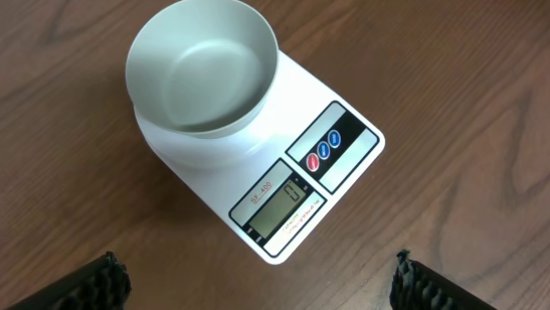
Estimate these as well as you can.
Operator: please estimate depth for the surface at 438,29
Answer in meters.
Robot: It's roughly 0.339 m from the lens.
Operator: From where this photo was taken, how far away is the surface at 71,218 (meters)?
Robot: 0.304 m, roughly.
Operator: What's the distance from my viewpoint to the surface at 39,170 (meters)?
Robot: Roughly 0.320 m from the viewpoint.
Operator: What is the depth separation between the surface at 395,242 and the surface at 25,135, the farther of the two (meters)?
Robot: About 0.049 m further away.
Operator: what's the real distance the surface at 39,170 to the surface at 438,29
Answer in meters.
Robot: Roughly 0.431 m in a straight line.
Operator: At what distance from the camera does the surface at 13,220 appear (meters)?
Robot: Its depth is about 0.307 m.
